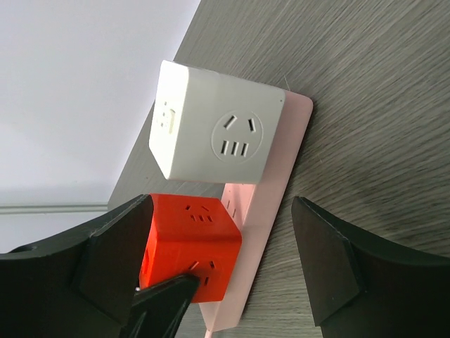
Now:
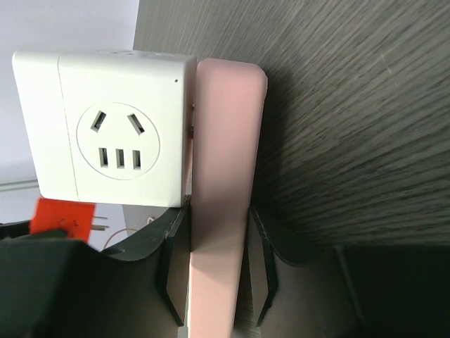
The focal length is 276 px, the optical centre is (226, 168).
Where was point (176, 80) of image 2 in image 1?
moved
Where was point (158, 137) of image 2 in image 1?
moved
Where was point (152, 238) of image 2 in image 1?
on the gripper
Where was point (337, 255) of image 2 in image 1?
on the gripper
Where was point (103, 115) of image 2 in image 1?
moved
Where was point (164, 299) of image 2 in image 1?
on the gripper
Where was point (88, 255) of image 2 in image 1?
on the gripper
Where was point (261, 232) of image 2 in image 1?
on the gripper
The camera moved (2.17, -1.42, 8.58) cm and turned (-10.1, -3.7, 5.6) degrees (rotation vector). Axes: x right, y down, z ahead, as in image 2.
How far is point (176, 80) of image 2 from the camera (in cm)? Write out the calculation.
Match in image 1: it moved, so can't triangulate
Depth by eye ≈ 9.6 cm
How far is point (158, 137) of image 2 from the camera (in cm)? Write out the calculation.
Match in image 1: it moved, so can't triangulate
Depth by eye ≈ 10.4 cm
